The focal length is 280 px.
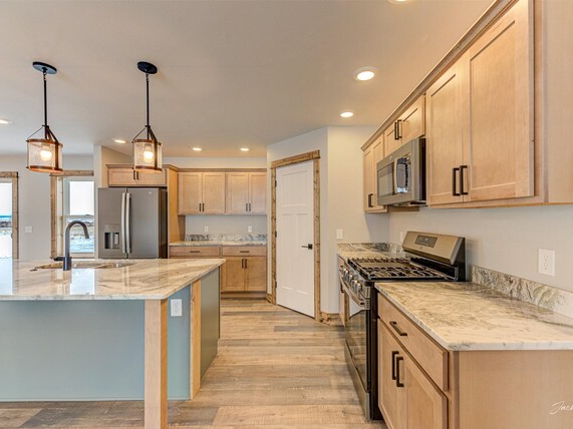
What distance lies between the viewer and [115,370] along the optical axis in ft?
6.77

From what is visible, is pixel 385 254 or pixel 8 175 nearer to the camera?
pixel 385 254

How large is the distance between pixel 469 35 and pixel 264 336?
3120 millimetres

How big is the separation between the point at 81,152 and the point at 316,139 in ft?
14.1

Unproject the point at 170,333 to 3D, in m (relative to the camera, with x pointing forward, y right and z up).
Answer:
(2.09, -0.85, -0.87)

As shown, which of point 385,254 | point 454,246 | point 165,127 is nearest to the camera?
point 454,246

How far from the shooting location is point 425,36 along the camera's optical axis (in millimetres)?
1742

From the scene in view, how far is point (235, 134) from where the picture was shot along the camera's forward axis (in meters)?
3.93

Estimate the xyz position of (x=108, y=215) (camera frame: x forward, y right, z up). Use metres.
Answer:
(4.35, -2.68, -0.01)

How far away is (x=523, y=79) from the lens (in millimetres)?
981

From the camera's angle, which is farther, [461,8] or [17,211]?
[17,211]

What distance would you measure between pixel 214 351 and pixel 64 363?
111 cm

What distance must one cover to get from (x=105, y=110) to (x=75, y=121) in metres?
0.70

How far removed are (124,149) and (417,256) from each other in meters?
4.89

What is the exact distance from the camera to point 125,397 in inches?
81.5

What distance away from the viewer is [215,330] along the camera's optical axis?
107 inches

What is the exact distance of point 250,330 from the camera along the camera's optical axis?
11.0 ft

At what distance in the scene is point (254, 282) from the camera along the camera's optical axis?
462 cm

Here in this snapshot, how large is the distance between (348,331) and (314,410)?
682 millimetres

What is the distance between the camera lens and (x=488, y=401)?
0.95 m

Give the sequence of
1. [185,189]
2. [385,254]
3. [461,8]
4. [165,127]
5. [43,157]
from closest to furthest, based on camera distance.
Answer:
[461,8] → [43,157] → [385,254] → [165,127] → [185,189]

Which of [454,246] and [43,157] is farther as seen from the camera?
[43,157]

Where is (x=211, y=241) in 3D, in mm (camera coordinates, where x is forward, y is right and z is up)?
(5205, -1375, -491)
